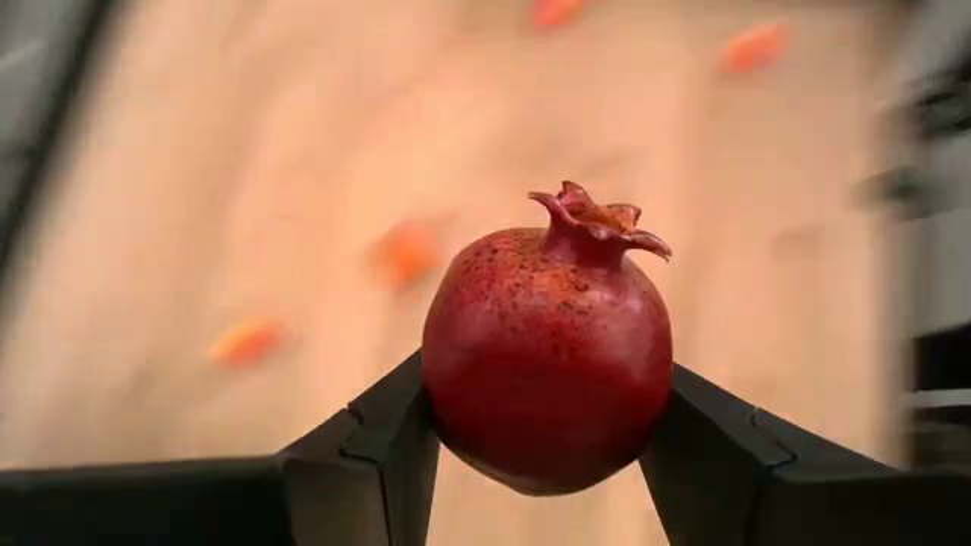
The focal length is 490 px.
the dark red pomegranate located at (548, 364), width
Answer: about 41 mm
So how far away from us is the dark red pomegranate located at (548, 364) in this picture?
Answer: about 72 mm
